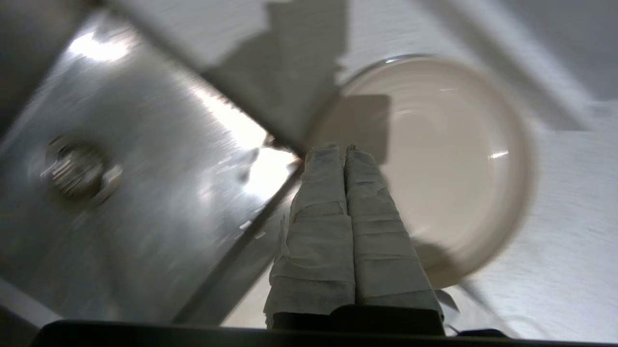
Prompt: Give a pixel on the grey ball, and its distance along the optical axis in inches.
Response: I can't find the grey ball in this picture.

Prompt: Would you say the plate located at column 434, row 164 sits under 7 inches away from the camera? (Y/N)
Response: N.

